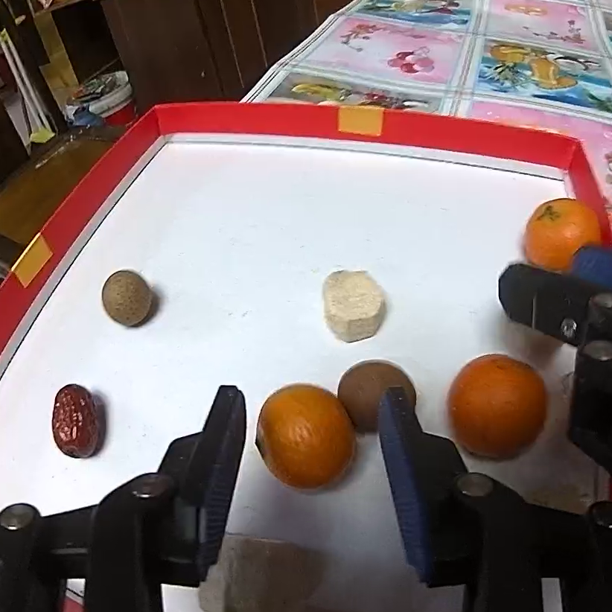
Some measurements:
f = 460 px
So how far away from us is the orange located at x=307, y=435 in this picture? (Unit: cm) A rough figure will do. 12
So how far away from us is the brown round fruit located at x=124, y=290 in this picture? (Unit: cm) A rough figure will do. 18
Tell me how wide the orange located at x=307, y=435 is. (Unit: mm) 27
